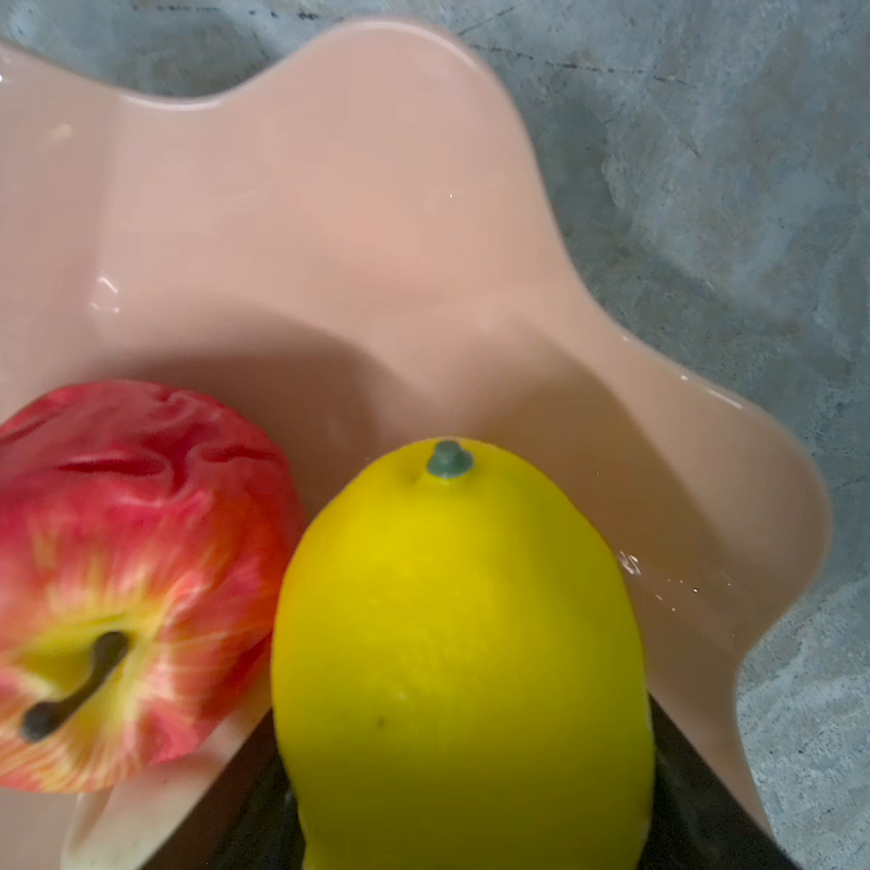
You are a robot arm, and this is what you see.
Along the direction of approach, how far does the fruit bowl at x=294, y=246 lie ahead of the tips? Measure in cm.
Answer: 5.1 cm
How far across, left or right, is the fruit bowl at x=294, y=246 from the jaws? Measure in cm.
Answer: 3.5 cm left
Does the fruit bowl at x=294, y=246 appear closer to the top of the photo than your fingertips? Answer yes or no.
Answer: yes
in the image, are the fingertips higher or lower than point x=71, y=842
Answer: higher
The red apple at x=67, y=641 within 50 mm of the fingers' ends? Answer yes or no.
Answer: no
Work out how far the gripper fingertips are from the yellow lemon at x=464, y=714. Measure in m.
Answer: 0.039 m
